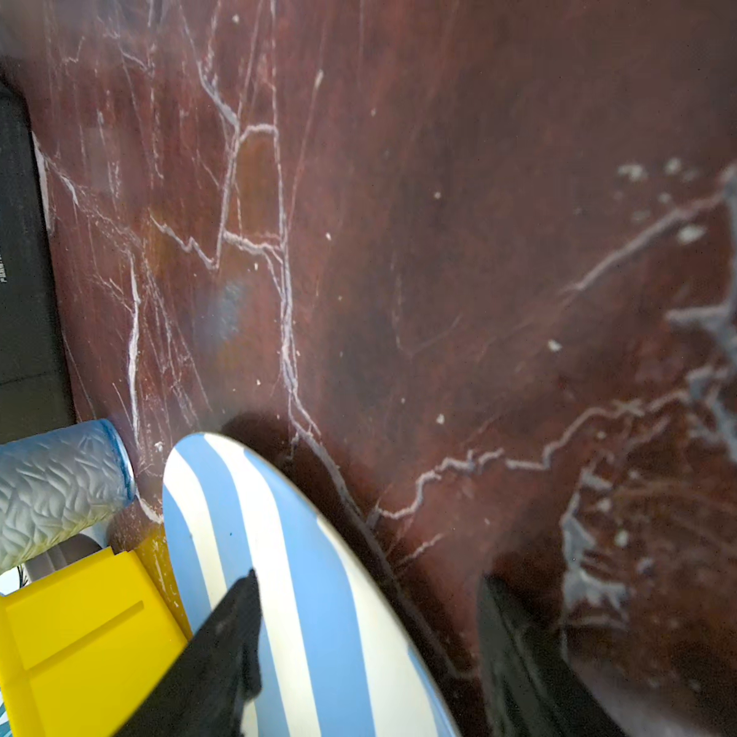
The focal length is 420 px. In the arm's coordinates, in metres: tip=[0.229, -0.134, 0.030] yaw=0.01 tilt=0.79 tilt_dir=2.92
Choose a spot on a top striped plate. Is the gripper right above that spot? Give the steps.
Top striped plate: pixel (345, 677)
Spot straight below the gripper: (419, 545)
Gap right in the picture ≈ -0.022 m
Gap up in the picture ≈ -0.056 m
Picture right, in the arm's axes = (cos(yaw), sin(yaw)) = (cos(0.01), sin(0.01)) = (1.000, 0.010)
Picture up, in the arm's axes = (-sin(yaw), cos(yaw)) = (-0.010, 1.000)
Move = gap right × picture right + gap up × picture up = -0.022 × (1.000, 0.010) + (-0.056) × (-0.010, 1.000) = (-0.021, -0.056) m
New position = tip + move = (0.229, -0.134) + (-0.021, -0.056) = (0.208, -0.190) m
Distance to move = √((-0.021)² + (-0.056)²) = 0.060 m
Lined up (within 0.02 m)? 0.060 ≥ 0.02, so no
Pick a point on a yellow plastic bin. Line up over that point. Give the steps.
Yellow plastic bin: pixel (86, 640)
Spot straight below the gripper: (419, 545)
Gap right in the picture ≈ -0.241 m
Gap up in the picture ≈ -0.186 m
Picture right, in the arm's axes = (cos(yaw), sin(yaw)) = (cos(0.01), sin(0.01)) = (1.000, 0.010)
Picture up, in the arm's axes = (-sin(yaw), cos(yaw)) = (-0.010, 1.000)
Move = gap right × picture right + gap up × picture up = -0.241 × (1.000, 0.010) + (-0.186) × (-0.010, 1.000) = (-0.239, -0.188) m
New position = tip + move = (0.229, -0.134) + (-0.239, -0.188) = (-0.010, -0.322) m
Distance to move = √((-0.239)² + (-0.188)²) = 0.304 m
Lined up to begin with (within 0.02 m)? 0.304 ≥ 0.02, so no
